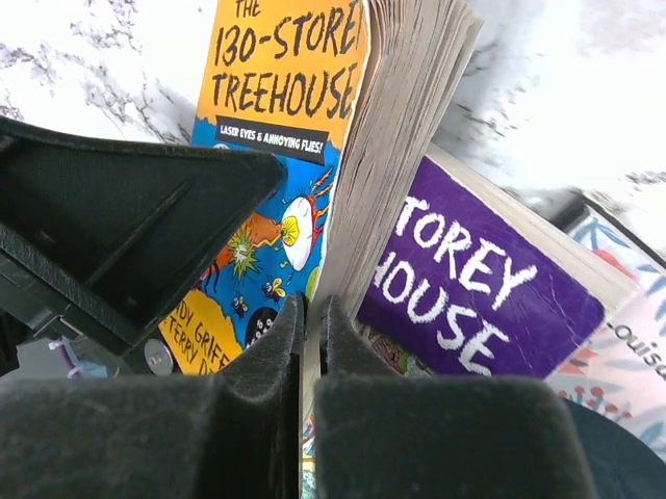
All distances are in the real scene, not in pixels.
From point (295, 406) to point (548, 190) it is 12.6 cm.
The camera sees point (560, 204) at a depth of 15.7 cm.
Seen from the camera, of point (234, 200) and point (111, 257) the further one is point (234, 200).
